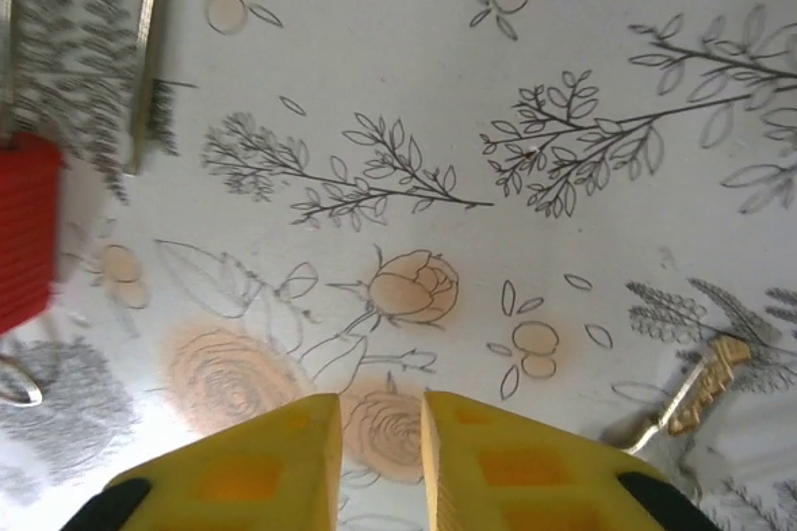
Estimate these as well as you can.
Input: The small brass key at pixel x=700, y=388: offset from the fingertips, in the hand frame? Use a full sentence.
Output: Getting the fingertips onto the small brass key at pixel x=700, y=388 requires moving 6.0 cm to the right, 0.0 cm up and 0.6 cm forward.
